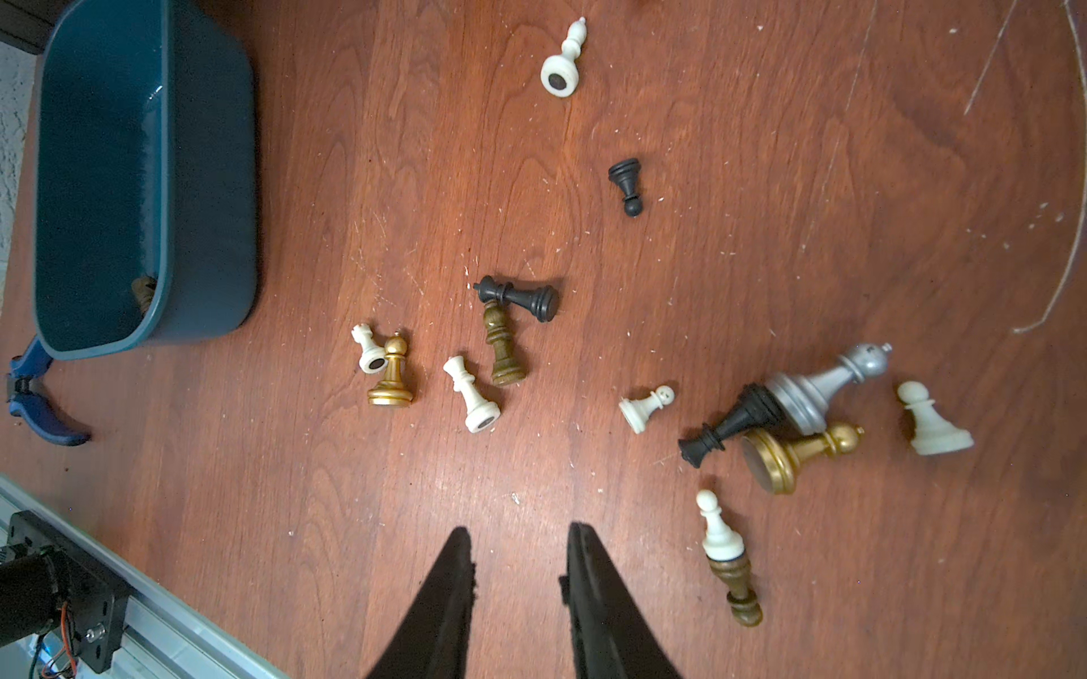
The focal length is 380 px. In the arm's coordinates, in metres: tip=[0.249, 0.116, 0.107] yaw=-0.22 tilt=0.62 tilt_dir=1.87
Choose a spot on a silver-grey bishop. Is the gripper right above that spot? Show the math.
Silver-grey bishop: pixel (823, 386)
Spot straight below the gripper: (595, 457)
Offset right in the picture ≈ 0.089 m
Offset up in the picture ≈ 0.036 m
Picture right, in the arm's axes = (cos(yaw), sin(yaw)) = (cos(-0.22), sin(-0.22)) = (0.976, -0.218)
Picture up, in the arm's axes = (-sin(yaw), cos(yaw)) = (0.218, 0.976)
Move = offset right · picture right + offset up · picture up = 0.089 · (0.976, -0.218) + 0.036 · (0.218, 0.976) = (0.095, 0.016) m
Goal = tip + move = (0.249, 0.116) + (0.095, 0.016) = (0.344, 0.132) m
Length of the move = √(0.095² + 0.016²) = 0.096 m
Lined up (within 0.02 m)? 0.096 ≥ 0.02, so no
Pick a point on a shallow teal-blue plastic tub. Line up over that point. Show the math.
Shallow teal-blue plastic tub: pixel (223, 193)
Spot straight below the gripper: (595, 457)
Offset right in the picture ≈ -0.244 m
Offset up in the picture ≈ 0.147 m
Picture right, in the arm's axes = (cos(yaw), sin(yaw)) = (cos(-0.22), sin(-0.22)) = (0.976, -0.218)
Picture up, in the arm's axes = (-sin(yaw), cos(yaw)) = (0.218, 0.976)
Move = offset right · picture right + offset up · picture up = -0.244 · (0.976, -0.218) + 0.147 · (0.218, 0.976) = (-0.206, 0.197) m
Goal = tip + move = (0.249, 0.116) + (-0.206, 0.197) = (0.043, 0.313) m
Length of the move = √((-0.206)² + 0.197²) = 0.285 m
Already lined up (within 0.02 m)? 0.285 ≥ 0.02, so no
